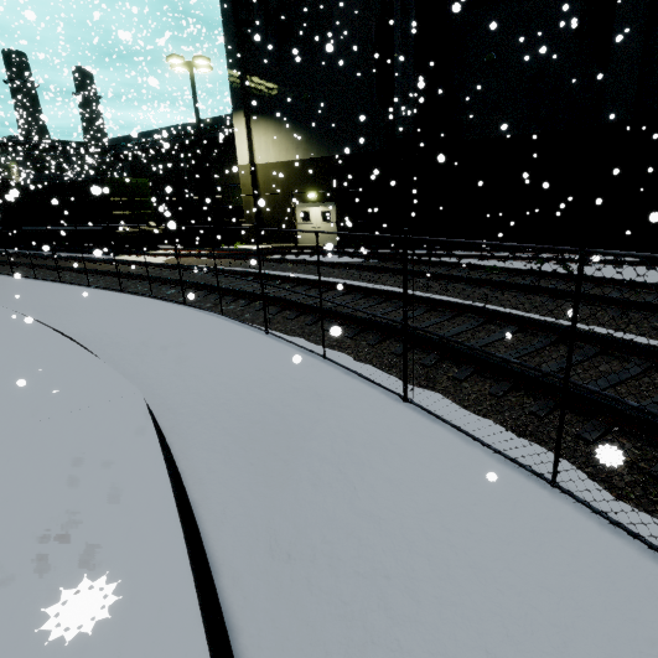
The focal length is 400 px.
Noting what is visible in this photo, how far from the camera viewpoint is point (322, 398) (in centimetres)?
538

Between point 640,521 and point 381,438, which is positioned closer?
point 640,521

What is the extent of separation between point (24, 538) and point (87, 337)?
21.3 feet

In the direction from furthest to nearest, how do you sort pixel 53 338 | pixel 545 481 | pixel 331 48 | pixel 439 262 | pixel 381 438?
1. pixel 439 262
2. pixel 331 48
3. pixel 53 338
4. pixel 381 438
5. pixel 545 481

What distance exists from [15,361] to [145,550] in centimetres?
578

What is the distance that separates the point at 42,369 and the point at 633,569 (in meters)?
7.70

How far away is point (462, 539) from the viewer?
2.97 metres

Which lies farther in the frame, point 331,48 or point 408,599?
point 331,48

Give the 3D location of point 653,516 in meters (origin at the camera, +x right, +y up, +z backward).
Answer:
(2.60, -1.49, -3.02)

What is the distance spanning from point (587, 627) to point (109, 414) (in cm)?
497

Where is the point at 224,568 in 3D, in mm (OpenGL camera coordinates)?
(-836, -1947, -3328)

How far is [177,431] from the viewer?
512 cm

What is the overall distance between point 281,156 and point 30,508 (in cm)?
2406

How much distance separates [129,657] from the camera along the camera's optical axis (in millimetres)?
2257

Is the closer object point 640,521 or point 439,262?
point 640,521

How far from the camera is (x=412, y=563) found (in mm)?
2816

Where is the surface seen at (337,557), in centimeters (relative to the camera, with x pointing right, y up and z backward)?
(8, -176, -308)

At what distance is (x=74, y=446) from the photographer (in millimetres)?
4317

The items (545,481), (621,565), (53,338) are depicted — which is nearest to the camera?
(621,565)

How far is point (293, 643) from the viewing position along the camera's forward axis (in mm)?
2678

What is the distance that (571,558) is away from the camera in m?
2.73

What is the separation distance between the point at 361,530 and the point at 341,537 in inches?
6.8

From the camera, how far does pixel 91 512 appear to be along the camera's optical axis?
3.36 metres
